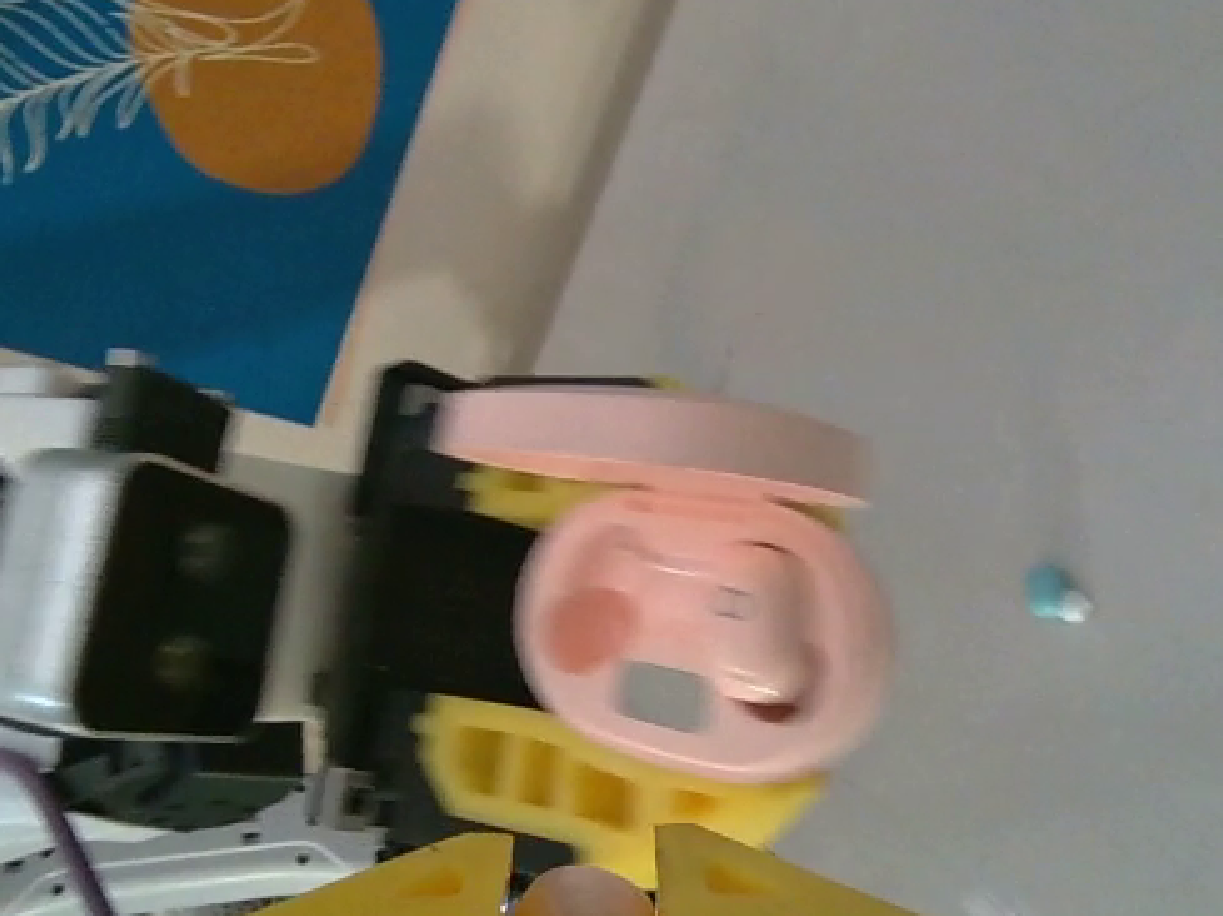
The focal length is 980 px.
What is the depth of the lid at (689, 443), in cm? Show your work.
Actual span ≈ 5.4 cm
Edge pixels: (441, 414), (866, 464)
Span in pixels = sqrt((866 - 441)^2 + (464 - 414)^2) = 428 px
Depth = focal length * actual span / span in pixels = 980 * 5.4 / 428 = 12.4 cm
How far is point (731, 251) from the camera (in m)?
0.591
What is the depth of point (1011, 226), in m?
0.443
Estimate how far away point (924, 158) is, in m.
0.489
